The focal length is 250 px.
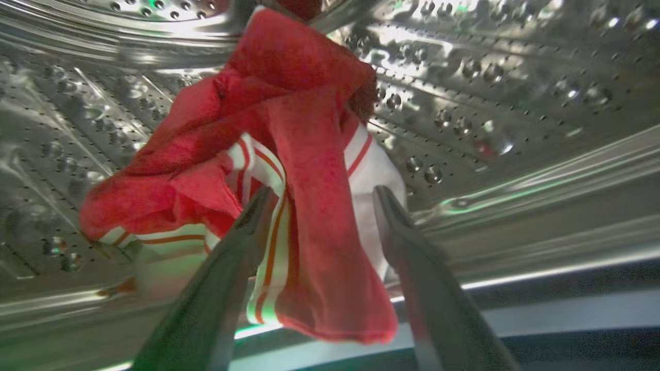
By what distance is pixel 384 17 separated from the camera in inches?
11.46

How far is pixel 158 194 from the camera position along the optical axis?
0.155m

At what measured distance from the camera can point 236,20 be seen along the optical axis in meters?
0.286

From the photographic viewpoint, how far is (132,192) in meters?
0.156

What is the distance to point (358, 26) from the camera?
30.4cm
